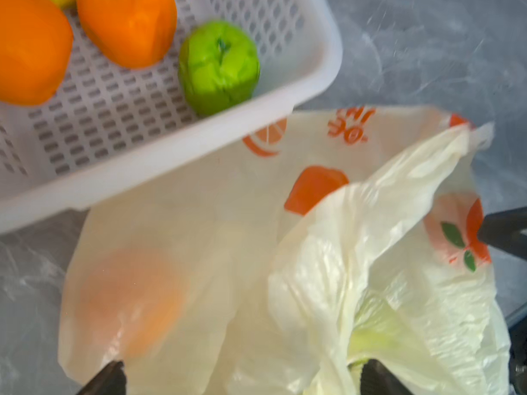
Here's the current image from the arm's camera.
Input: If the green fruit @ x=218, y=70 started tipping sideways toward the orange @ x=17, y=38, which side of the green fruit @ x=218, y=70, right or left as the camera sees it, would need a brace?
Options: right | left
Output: left
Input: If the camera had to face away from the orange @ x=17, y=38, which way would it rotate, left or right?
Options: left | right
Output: right
